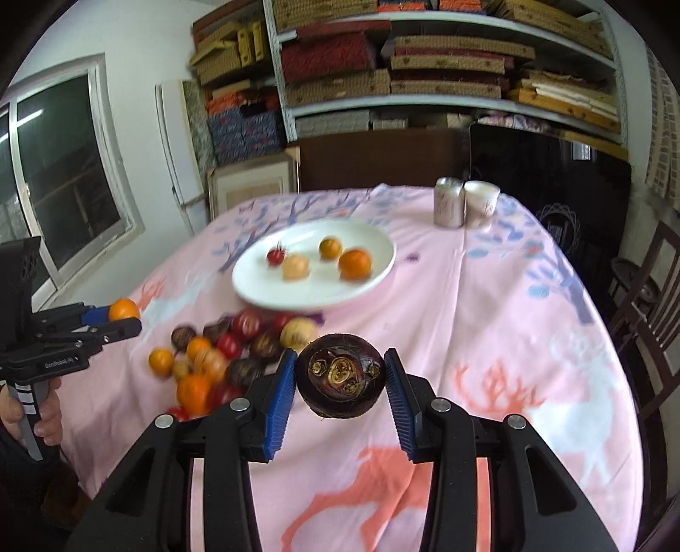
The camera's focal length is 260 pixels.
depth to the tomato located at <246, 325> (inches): 12
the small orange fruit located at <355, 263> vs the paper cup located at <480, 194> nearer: small orange fruit
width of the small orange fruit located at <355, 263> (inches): 2
